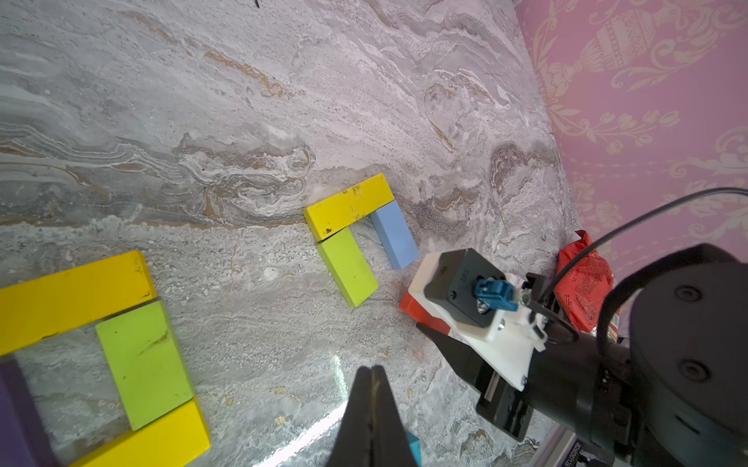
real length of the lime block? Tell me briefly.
Roughly 2.4 in at its longest.
